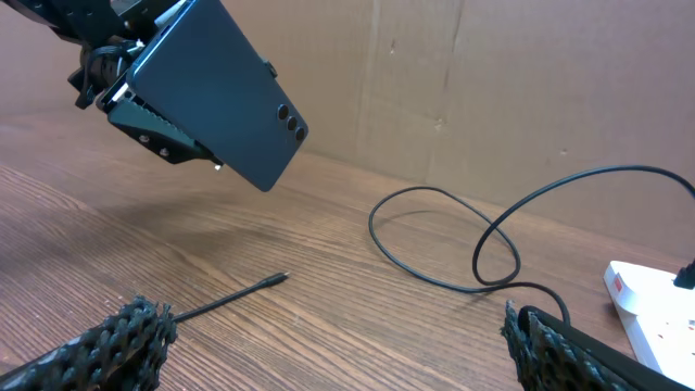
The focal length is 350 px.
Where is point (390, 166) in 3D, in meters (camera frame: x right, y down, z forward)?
(0.086, -0.051, 0.658)

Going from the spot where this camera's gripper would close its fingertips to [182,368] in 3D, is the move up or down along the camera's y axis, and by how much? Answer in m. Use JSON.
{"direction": "down", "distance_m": 0.101}

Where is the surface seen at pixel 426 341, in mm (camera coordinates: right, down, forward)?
(74, 133, 316)

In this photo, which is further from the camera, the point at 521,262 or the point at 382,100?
the point at 382,100

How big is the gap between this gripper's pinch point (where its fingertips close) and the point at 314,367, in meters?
0.216

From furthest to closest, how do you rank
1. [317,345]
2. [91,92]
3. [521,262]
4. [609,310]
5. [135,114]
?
[521,262]
[609,310]
[91,92]
[317,345]
[135,114]

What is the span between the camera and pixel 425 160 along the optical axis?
0.620 meters

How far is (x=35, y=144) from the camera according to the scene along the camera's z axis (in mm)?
650

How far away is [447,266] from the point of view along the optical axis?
1.378ft

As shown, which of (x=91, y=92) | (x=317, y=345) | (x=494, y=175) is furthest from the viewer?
(x=494, y=175)

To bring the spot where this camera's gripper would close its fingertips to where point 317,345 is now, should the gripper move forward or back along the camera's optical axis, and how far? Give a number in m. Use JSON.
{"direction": "forward", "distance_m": 0.208}

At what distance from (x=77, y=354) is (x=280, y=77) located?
706mm

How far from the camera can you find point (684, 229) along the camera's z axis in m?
0.479

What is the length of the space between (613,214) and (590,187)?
0.168 feet

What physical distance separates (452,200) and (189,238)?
0.404 m

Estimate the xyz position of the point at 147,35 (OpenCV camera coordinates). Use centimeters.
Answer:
(-19.0, -15.3, 33.7)

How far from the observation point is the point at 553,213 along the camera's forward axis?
55.0 cm

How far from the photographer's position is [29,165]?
0.568 meters

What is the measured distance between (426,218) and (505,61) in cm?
25.7

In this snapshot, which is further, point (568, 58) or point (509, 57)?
point (509, 57)

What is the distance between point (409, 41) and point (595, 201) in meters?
0.372

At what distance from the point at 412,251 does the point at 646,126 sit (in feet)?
1.158

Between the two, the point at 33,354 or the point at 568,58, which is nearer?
the point at 33,354

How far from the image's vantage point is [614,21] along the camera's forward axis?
17.29 inches

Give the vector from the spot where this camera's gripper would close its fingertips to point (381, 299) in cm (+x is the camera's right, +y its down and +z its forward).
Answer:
(3.8, 7.3, 26.5)

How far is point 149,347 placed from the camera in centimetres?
8.5

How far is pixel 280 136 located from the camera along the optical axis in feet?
0.998
